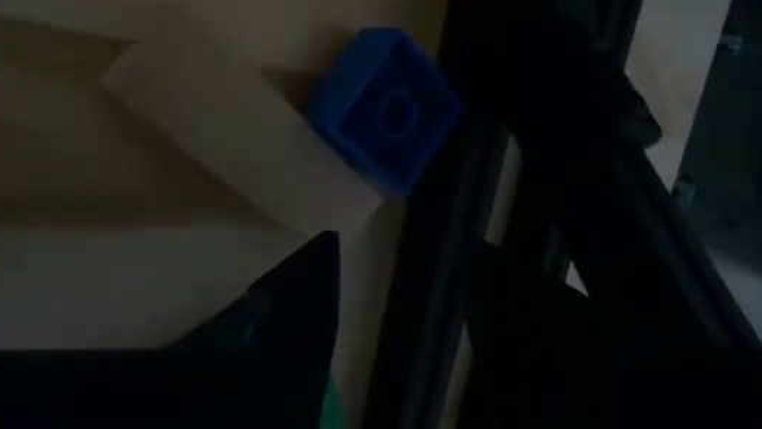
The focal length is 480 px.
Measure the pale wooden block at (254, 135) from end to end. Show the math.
Real size ≈ 8.3 cm
Edge pixels: (139, 45), (364, 221)
Apparent size = √((364 - 139)² + (221 - 45)²) = 286 px
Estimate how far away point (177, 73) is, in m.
0.11
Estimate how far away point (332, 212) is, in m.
0.15
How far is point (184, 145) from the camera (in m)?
0.12
